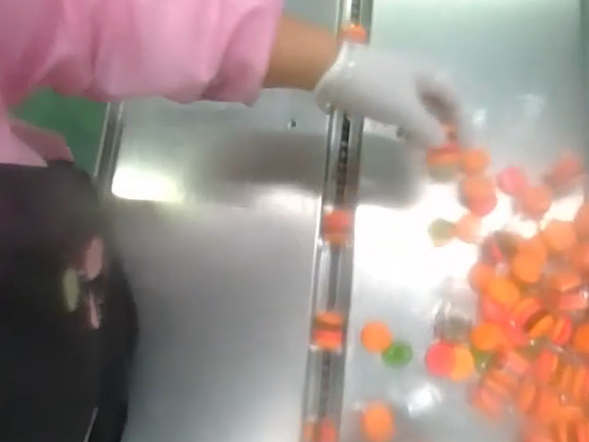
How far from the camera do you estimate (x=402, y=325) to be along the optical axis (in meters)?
0.564

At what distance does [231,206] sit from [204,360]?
6.52 inches

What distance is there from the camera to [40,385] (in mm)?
288

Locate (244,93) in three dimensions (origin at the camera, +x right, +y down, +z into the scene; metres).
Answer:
(-0.038, -0.097, 0.445)

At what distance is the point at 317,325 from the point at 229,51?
27.4cm

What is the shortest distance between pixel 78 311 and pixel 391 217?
0.367 m

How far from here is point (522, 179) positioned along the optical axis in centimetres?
57.4

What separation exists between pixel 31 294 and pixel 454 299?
39.3 centimetres

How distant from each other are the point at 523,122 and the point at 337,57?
1.008ft

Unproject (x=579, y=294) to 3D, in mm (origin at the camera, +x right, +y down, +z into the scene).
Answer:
(250, 65, 508)

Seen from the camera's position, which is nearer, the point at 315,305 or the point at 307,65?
the point at 307,65

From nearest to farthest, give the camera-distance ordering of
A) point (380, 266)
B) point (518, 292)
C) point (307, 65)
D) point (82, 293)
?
1. point (82, 293)
2. point (307, 65)
3. point (518, 292)
4. point (380, 266)

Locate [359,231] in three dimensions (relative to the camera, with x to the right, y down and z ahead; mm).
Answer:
(69, 11, 614)

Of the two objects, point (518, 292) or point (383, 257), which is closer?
point (518, 292)

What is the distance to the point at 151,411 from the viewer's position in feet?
1.868

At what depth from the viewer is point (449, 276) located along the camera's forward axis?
0.567 metres

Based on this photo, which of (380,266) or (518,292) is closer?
(518,292)

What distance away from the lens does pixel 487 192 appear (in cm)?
57.4

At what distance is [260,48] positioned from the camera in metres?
0.409

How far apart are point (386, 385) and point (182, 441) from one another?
0.199 m

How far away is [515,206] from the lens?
562 mm

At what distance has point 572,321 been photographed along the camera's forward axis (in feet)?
1.666

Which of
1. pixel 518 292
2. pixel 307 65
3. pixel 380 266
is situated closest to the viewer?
pixel 307 65
